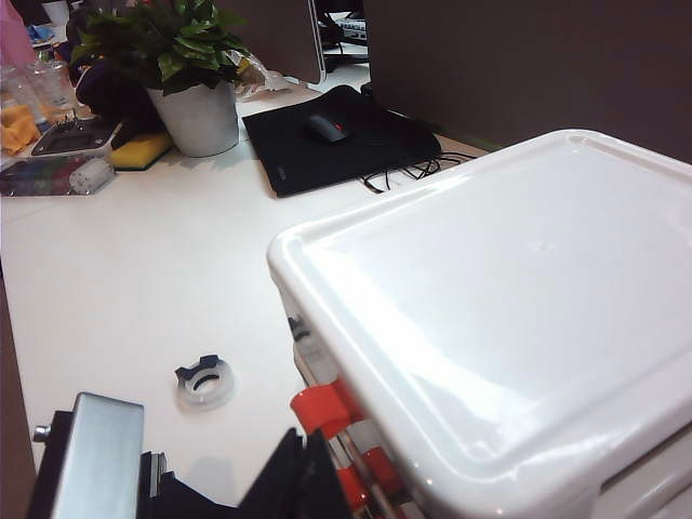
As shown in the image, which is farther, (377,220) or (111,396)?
(111,396)

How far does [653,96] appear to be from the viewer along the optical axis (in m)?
0.52

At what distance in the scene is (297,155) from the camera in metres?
0.81

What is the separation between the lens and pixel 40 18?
2.00 meters

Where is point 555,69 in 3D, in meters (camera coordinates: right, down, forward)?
(0.244, -0.226, 0.594)

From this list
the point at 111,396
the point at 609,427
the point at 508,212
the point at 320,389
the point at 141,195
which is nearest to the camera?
the point at 609,427

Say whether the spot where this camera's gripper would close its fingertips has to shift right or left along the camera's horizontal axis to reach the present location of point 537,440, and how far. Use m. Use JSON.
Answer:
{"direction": "right", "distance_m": 0.051}

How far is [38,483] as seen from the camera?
132mm

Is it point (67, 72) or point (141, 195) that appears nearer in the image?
point (141, 195)

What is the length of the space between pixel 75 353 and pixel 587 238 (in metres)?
0.52

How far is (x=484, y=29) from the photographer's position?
0.65m

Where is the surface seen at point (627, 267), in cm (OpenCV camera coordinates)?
(8.6, 0.3, 15.4)

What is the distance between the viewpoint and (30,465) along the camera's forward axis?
415mm

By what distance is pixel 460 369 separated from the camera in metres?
0.13

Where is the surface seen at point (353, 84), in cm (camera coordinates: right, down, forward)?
(0.2, -39.0, 111.1)

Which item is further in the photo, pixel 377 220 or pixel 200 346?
pixel 200 346

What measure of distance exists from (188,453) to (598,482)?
36.6cm

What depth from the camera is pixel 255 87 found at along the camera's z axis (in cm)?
113.8

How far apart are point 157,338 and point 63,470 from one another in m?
0.41

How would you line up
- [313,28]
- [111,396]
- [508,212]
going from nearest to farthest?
[508,212]
[111,396]
[313,28]

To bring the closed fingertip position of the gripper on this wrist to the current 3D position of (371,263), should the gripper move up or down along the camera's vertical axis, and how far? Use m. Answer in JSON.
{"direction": "up", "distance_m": 0.035}

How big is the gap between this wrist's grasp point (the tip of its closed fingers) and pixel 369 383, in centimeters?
3.9

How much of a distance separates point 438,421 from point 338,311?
1.92 inches

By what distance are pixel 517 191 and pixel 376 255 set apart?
0.07 metres

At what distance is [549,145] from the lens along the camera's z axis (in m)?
0.23

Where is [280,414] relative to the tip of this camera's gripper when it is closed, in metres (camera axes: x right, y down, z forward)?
(-0.052, 0.097, 0.327)

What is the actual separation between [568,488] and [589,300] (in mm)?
60
